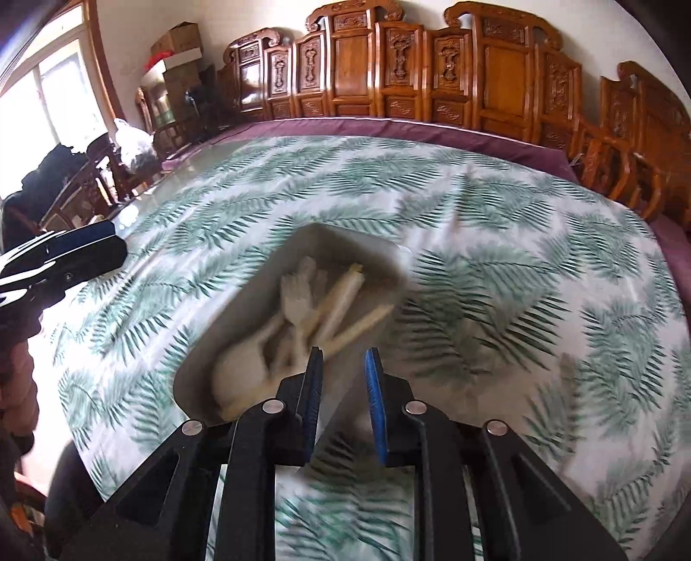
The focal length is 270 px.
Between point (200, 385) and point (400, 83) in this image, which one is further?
point (400, 83)

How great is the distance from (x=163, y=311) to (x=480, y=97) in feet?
4.018

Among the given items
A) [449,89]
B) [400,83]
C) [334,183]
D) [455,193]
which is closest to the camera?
[455,193]

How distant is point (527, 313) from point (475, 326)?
0.063m

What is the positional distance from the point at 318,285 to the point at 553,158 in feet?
3.330

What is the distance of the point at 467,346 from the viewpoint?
21.0cm

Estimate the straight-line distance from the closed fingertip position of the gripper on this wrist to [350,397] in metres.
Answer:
0.082

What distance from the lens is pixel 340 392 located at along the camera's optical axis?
0.201m

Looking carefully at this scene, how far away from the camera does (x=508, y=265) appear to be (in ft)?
0.848

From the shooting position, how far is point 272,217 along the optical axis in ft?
1.218

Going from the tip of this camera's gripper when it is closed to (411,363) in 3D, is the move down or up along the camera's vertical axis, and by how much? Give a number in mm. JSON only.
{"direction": "down", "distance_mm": 23}

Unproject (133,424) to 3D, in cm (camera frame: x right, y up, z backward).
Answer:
(-22.2, -14.0, -18.8)

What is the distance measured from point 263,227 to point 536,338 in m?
0.360

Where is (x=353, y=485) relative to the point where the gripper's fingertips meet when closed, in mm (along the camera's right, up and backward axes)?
(6, -102, -24)

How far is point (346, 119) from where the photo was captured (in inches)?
40.41

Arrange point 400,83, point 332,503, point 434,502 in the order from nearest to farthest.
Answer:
1. point 434,502
2. point 332,503
3. point 400,83

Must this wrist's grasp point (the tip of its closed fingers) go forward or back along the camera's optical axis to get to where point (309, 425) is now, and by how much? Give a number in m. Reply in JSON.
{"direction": "back", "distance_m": 0.055}

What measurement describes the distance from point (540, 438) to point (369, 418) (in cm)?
14.5

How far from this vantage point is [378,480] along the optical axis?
0.503 feet

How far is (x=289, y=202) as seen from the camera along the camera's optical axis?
0.392m

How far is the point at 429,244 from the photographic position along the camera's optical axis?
292 mm

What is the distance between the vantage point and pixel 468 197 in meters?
0.346

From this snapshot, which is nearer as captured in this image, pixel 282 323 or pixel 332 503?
pixel 332 503

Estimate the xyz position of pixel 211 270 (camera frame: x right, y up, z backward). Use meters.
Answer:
(-0.173, 0.028, -0.316)

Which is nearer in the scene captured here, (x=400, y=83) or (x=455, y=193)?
(x=455, y=193)

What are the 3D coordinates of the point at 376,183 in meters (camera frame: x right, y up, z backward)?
(0.052, 0.171, -0.394)

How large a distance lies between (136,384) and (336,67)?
4.644 feet
